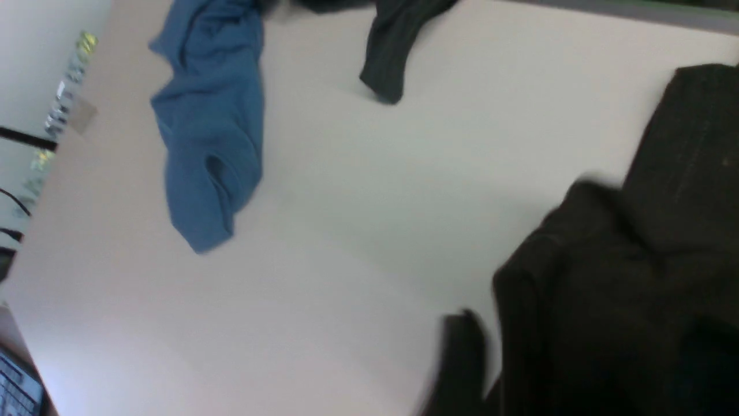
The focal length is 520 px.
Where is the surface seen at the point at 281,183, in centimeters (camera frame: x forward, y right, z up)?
(42.7, -8.1, 2.8)

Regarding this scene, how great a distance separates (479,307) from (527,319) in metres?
0.034

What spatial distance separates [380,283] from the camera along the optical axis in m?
0.346

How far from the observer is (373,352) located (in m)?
0.340

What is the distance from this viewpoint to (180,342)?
1.550 ft

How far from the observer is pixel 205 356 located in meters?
0.448

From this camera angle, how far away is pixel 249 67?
18.65 inches

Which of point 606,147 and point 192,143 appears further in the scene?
point 192,143

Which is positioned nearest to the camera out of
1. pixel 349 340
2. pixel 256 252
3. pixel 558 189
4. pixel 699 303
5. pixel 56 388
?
pixel 699 303

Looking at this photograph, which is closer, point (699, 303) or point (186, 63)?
point (699, 303)

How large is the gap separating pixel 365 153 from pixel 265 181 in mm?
109

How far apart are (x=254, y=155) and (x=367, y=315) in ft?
0.600

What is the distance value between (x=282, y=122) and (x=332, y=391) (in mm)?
222

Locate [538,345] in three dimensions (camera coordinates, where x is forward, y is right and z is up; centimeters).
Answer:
(26.8, 8.1, -6.5)

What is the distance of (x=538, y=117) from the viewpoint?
0.296 metres

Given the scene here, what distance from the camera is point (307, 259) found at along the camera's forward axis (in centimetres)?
39.3

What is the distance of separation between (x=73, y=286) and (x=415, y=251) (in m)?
0.495

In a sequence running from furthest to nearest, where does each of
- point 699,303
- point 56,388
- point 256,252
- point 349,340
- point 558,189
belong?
point 56,388 → point 256,252 → point 349,340 → point 558,189 → point 699,303

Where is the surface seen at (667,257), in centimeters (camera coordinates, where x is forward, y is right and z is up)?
(23.7, 12.9, -1.8)

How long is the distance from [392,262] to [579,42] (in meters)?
0.169

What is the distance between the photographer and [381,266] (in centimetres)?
34.7

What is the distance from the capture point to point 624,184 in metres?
0.258

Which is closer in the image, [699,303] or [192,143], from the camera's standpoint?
[699,303]
